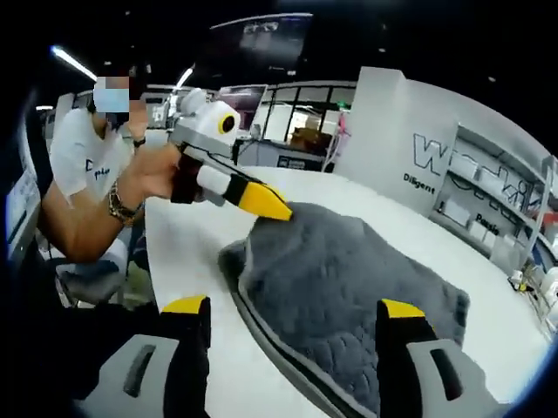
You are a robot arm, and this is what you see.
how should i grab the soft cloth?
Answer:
pinch it by an edge or corner and lift gently
How far from pixel x=277, y=116 is the counter at pixel x=187, y=239? Roughly is fine.
Answer:
5334 millimeters
Please tell me the depth of pixel x=398, y=97 as seen from the camera. Roughly is fine.
Answer:
2088 millimeters
Can you estimate how far pixel x=242, y=357 is from pixel x=214, y=219? Roughly is fine.
Answer:
247 millimeters
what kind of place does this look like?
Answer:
an office or lab workspace
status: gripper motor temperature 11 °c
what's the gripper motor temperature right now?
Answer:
11 °c
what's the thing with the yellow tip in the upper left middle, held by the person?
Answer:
a handheld gripper
